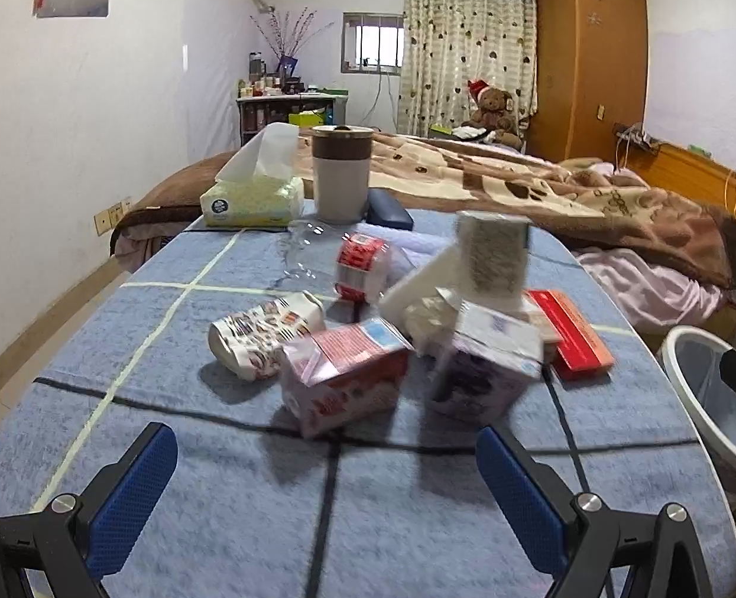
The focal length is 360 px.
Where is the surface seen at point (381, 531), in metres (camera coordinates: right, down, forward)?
(0.009, 0.114, 0.153)

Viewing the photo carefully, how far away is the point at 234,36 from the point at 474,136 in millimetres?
1755

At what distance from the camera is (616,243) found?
2.202ft

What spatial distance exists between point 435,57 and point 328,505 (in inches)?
111.63

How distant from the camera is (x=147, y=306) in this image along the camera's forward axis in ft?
0.966

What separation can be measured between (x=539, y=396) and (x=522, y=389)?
0.278ft

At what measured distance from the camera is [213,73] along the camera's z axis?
5.798 feet

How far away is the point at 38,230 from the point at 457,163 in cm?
146.7

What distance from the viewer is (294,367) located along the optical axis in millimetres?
182

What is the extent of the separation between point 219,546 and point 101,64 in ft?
5.373

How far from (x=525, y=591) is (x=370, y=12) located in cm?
304.3

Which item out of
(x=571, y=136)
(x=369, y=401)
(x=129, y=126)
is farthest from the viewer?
(x=571, y=136)

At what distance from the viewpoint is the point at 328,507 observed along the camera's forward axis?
0.534 ft

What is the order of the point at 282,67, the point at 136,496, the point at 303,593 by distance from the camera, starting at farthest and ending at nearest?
the point at 282,67 > the point at 303,593 > the point at 136,496

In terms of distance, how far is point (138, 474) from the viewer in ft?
0.234

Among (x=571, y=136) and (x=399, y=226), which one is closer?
(x=399, y=226)

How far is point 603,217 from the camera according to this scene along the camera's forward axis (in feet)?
2.202

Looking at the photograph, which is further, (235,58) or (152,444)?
(235,58)

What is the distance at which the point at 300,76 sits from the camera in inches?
94.58

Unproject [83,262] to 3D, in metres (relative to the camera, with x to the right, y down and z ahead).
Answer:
(-1.111, -0.166, 1.106)

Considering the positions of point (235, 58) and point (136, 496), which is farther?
point (235, 58)

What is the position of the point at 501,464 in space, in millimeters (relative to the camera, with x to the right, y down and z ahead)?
(39, 45, 90)

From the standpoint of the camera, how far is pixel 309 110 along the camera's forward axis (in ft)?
7.620
